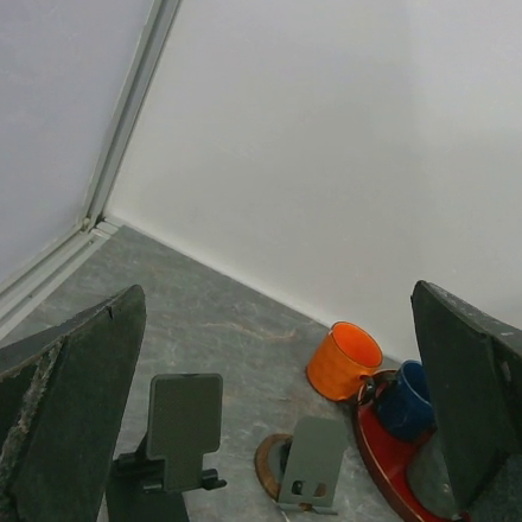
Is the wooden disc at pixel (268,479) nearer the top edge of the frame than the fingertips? No.
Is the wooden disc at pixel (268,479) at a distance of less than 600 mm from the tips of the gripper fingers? Yes.
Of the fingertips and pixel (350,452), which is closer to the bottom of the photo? Pixel (350,452).
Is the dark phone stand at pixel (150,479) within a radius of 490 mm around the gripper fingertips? Yes.
